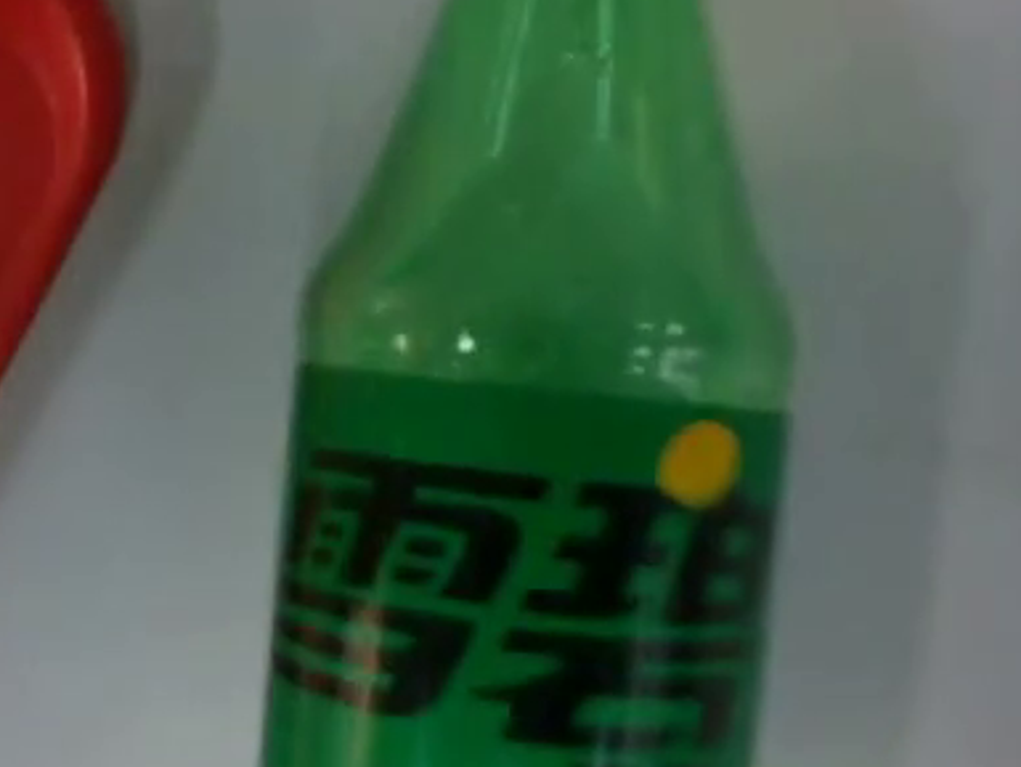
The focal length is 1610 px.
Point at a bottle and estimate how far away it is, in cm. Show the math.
Location: (547, 380)
Opposite edges: (294, 443), (777, 490)
Apparent size = √((777 − 294)² + (490 − 443)²) = 485 px
True size ≈ 5.7 cm
Distance = focal length × true size ÷ apparent size = 1610 × 5.7 ÷ 485 = 18.9 cm
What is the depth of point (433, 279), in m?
0.19
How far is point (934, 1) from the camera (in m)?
0.22
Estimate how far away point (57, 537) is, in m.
0.25
